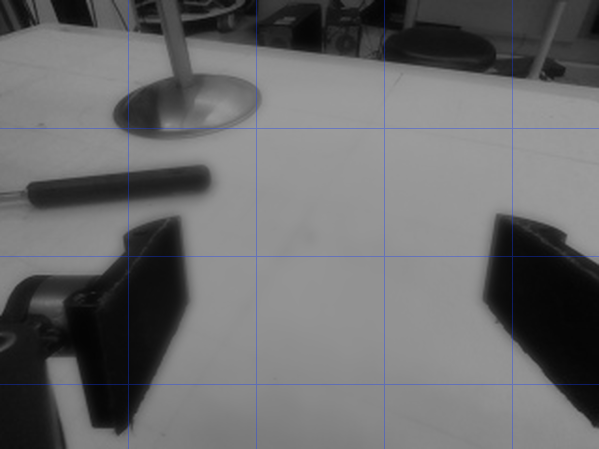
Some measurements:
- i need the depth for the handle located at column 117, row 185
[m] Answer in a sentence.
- The handle located at column 117, row 185 appears at a camera distance of 0.284 metres.
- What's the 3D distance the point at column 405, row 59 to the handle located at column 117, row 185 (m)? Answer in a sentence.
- The straight-line distance between the point at column 405, row 59 and the handle located at column 117, row 185 is 1.063 metres.
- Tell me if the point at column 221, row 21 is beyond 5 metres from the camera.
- No.
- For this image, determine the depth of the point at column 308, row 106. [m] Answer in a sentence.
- In camera coordinates, the point at column 308, row 106 has a depth of 0.406 metres.
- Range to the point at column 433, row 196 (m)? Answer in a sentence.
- The camera depth at the point at column 433, row 196 is 0.286 metres.
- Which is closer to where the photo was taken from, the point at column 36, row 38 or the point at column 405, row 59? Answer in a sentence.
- Between the point at column 36, row 38 and the point at column 405, row 59, the one more in the foreground is the point at column 36, row 38.
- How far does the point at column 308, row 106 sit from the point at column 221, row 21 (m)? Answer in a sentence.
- distance from the point at column 221, row 21 to the point at column 308, row 106 is roughly 3.040 metres
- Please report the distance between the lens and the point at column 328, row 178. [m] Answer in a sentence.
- The camera sees the point at column 328, row 178 at a depth of 0.306 metres.
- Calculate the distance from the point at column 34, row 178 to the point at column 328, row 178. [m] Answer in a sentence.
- A straight line from the point at column 34, row 178 to the point at column 328, row 178 would be 0.231 metres long.
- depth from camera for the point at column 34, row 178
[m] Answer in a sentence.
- The point at column 34, row 178 sits 0.316 metres from the camera.
